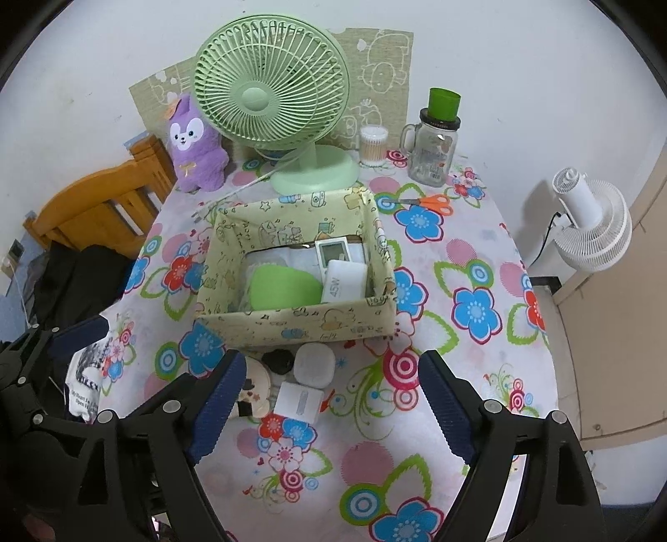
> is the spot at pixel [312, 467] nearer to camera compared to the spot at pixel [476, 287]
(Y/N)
Y.
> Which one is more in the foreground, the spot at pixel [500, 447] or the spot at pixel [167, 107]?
spot at pixel [500, 447]
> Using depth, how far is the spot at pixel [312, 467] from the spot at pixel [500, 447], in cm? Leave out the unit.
24.5
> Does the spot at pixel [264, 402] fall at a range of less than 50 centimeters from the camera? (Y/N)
Y.
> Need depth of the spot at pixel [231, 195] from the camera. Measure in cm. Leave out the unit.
46.1
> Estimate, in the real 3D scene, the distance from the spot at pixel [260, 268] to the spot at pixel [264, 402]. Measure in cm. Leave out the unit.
15.6
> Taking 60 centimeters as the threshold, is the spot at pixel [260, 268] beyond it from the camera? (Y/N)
N.
